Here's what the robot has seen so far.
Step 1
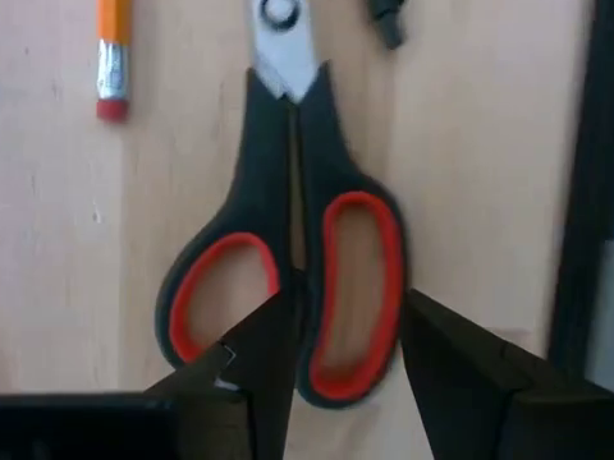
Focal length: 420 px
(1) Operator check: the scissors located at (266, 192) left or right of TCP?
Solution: Left
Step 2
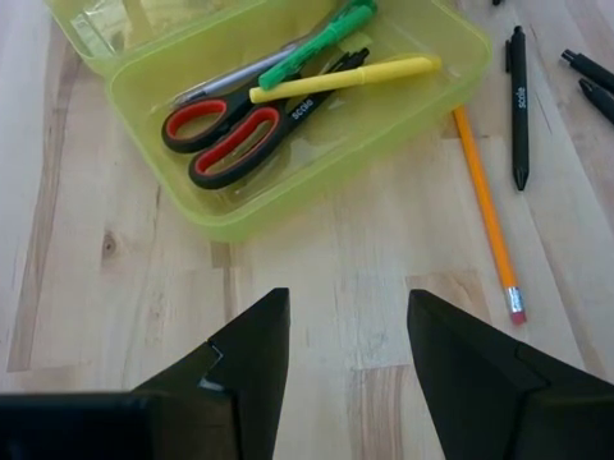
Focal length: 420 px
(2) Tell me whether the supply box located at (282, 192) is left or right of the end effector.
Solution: Left
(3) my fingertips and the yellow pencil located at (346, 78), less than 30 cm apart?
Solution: Yep
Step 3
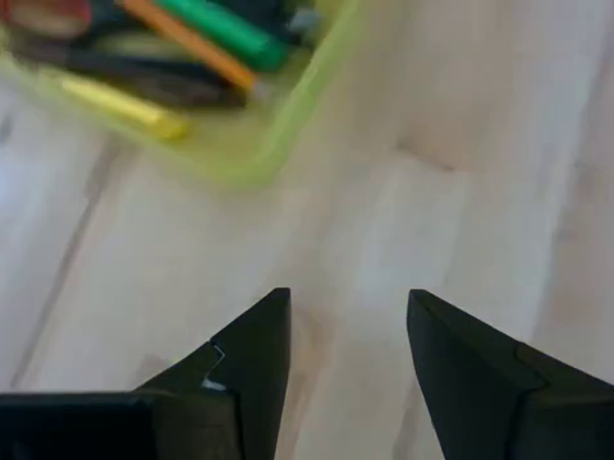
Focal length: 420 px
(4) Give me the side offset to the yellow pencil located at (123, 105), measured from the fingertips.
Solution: 11.3 cm to the left
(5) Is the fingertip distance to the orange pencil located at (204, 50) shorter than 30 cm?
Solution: Yep
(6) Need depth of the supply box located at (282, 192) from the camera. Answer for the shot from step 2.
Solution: 23.9 cm
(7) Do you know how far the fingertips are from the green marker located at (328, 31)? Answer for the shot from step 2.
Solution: 24.5 cm
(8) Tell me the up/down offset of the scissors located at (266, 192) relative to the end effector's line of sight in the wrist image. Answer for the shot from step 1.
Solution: 2.6 cm up
